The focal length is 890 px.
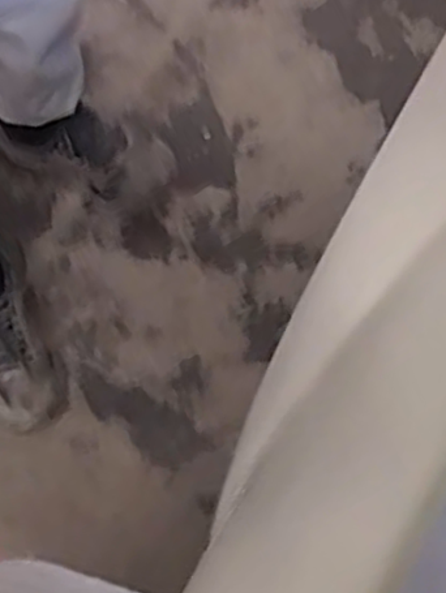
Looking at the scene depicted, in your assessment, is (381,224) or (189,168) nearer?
(381,224)

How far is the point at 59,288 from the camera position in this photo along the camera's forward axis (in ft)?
3.83

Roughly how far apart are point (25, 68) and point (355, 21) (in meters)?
0.52

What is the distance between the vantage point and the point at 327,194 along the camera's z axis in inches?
46.80

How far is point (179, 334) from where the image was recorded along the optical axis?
115.7cm

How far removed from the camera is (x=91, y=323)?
1.16m

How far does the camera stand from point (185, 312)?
3.814 ft

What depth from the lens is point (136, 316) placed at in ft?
3.82

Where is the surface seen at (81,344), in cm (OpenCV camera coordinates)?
(-18.1, 6.2, 115.5)

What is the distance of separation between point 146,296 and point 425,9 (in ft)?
1.86

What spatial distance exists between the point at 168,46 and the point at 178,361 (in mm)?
448

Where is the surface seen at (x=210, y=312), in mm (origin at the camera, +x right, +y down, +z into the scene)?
(-15, 20, 1158)

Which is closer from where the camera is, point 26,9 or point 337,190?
point 26,9

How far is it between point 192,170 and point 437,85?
0.70 m

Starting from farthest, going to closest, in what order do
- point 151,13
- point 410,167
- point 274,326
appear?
point 151,13
point 274,326
point 410,167

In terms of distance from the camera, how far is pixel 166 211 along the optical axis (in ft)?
3.91

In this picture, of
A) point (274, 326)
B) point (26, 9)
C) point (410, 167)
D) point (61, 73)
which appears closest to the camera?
point (410, 167)

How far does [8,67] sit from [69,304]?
326mm

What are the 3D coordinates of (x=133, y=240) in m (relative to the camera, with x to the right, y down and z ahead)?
(-0.117, -0.075, 1.185)

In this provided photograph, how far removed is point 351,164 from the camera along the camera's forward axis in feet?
3.91

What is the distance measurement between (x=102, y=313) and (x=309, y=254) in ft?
0.93

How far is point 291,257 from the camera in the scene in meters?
1.17

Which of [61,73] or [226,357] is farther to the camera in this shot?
[226,357]
